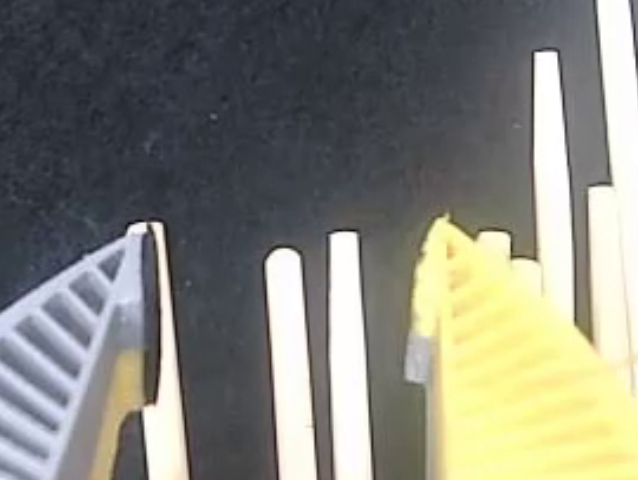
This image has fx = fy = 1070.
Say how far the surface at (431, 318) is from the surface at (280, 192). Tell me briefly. Estimated: 5.1 cm.
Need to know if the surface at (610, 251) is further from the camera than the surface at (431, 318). yes
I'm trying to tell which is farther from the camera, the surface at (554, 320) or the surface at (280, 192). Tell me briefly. The surface at (280, 192) sits farther back.
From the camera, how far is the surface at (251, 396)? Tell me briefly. Approximately 16.4 cm.
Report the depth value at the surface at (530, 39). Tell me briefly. The depth is 18.5 cm.
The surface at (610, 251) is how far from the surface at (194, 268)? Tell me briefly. approx 6.9 cm
